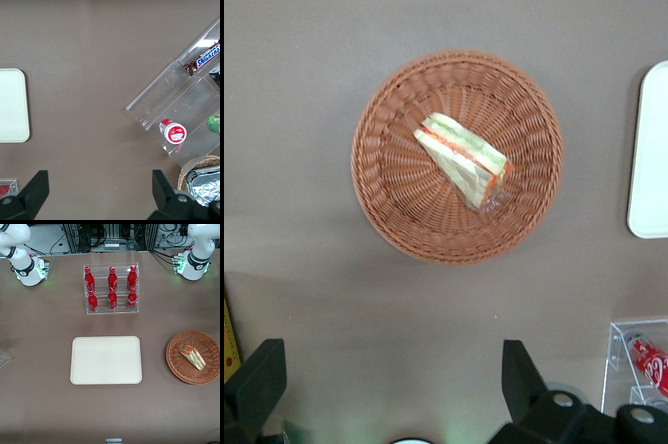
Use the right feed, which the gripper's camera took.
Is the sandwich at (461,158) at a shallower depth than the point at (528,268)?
yes
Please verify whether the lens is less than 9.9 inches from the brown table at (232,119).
no
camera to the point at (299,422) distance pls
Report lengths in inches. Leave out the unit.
25.8
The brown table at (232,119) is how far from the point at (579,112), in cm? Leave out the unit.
51.5
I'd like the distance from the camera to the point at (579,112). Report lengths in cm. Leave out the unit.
56.5
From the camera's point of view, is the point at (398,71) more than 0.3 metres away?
yes
